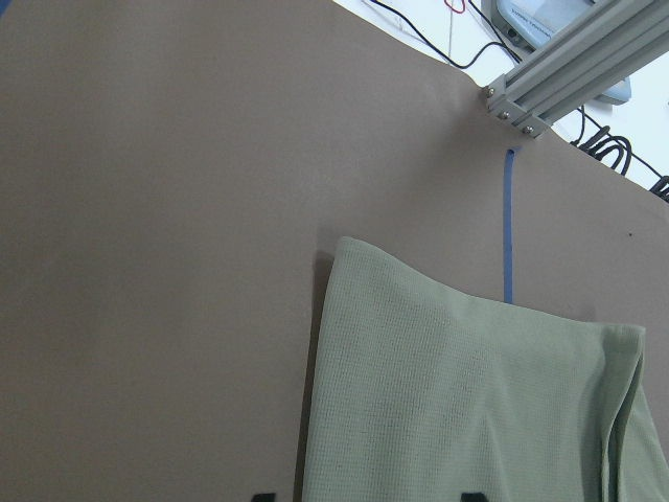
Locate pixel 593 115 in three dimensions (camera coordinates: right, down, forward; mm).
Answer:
(412, -221, 775)

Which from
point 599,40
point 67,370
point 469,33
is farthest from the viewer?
point 469,33

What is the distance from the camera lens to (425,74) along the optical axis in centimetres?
44.0

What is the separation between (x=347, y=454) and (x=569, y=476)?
195mm

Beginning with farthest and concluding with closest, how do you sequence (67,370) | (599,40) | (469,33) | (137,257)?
(469,33) > (599,40) > (137,257) > (67,370)

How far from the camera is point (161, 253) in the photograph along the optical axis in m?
0.273

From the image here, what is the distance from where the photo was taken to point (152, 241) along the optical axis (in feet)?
0.895

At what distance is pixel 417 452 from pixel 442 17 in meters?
0.588

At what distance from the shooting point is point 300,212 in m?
0.328

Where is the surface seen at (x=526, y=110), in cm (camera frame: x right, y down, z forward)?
(17.8, -13.4, 45.2)

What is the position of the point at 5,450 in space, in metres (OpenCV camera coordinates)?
(-0.145, 0.086, 0.212)

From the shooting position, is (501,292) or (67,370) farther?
(501,292)

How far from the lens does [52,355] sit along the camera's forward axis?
0.233 m

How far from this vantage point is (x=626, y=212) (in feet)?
1.768

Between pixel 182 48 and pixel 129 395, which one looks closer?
pixel 129 395

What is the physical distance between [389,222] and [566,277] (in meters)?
0.196

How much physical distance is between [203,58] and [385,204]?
16.3 cm

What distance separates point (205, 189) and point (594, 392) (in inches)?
14.07

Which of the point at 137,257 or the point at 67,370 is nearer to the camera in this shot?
the point at 67,370

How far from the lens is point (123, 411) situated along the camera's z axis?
0.785 ft

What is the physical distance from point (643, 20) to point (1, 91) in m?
0.426

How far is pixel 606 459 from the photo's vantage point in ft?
1.266

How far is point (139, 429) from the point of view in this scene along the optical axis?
0.788ft
